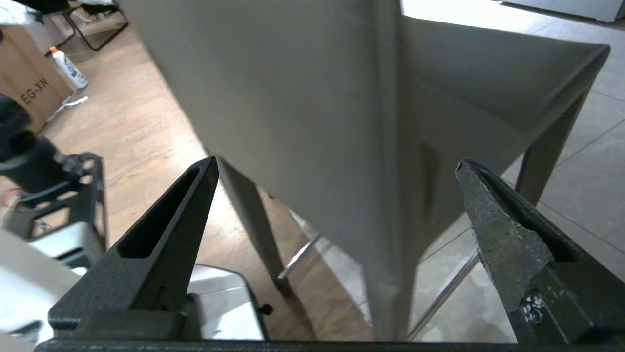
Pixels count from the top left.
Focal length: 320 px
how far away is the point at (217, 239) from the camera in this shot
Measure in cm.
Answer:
99.1cm.
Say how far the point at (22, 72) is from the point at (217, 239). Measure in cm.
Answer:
173.0cm.
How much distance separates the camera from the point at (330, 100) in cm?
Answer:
16.8cm.
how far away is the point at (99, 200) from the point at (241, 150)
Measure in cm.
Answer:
39.7cm.
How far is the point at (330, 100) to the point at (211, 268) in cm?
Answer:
60.6cm.
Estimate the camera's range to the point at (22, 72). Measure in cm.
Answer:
175.9cm.
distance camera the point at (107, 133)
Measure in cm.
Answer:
160.3cm.
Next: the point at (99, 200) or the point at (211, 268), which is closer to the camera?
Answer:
The point at (99, 200).
